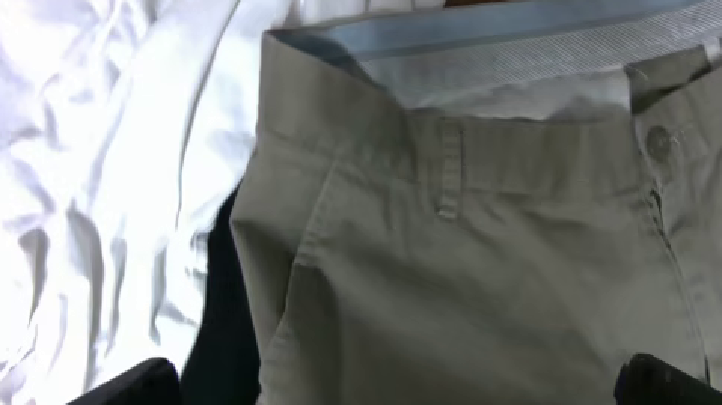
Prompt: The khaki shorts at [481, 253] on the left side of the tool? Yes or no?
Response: No

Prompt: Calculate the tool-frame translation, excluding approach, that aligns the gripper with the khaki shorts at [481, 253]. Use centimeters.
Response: You'd move 4.2 cm right and 5.8 cm down.

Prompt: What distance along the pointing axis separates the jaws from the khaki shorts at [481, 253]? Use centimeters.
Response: 14.4 cm along the approach axis.

